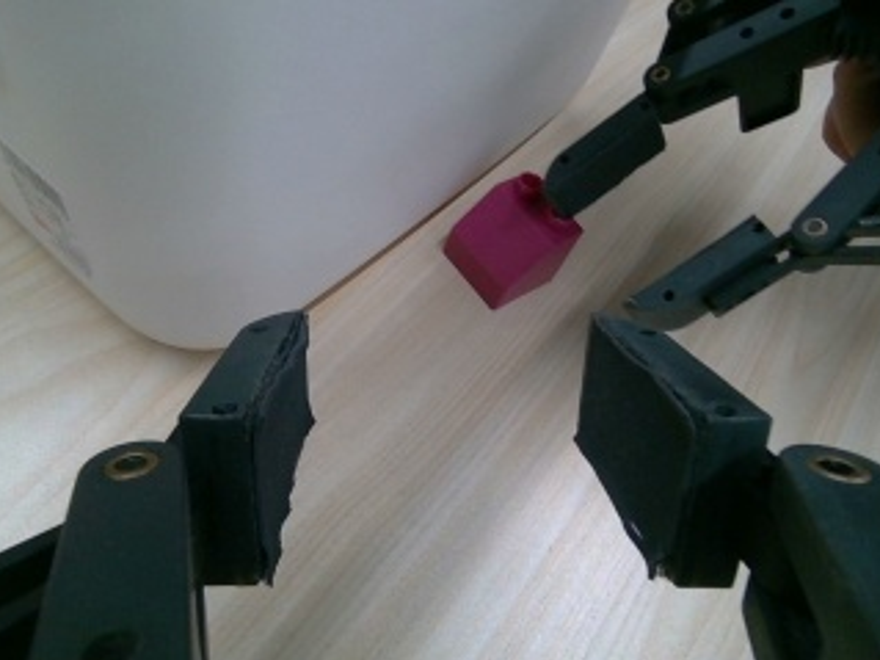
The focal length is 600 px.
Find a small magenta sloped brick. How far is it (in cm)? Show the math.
Location: (508, 241)
Opposite edges: (481, 202), (546, 281)
Span in the image = √((546 − 481)² + (281 − 202)²) = 102 px
Physical span ≈ 3.8 cm
Depth = focal length × physical span / span in the image = 600 × 3.8 / 102 = 22.4 cm
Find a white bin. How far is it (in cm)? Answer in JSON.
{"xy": [216, 144], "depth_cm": 11.8}
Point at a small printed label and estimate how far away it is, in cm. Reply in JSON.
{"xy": [42, 197], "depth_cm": 14.3}
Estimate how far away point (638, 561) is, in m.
0.178
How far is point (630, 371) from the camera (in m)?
0.087
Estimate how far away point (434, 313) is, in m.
0.213
